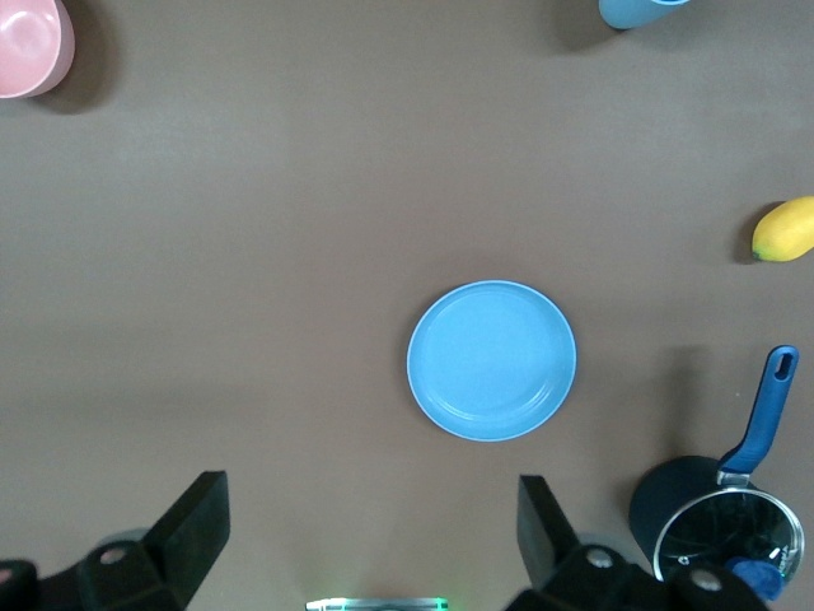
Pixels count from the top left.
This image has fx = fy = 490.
Question: Does a 100 mm opening suffice to grasp the blue plate at x=492, y=349 across its width?
Answer: no

Question: What depth does the camera see the blue plate at x=492, y=349 at, in mm? No need to be exact.
Answer: 592 mm

Question: What is the depth value of the small pink bowl at x=34, y=26, in mm? No need to be exact.
Answer: 519 mm

Question: What's the straight distance from the blue plate at x=492, y=349 over to the small pink bowl at x=34, y=26, in mm? No need to be exact.
Answer: 611 mm

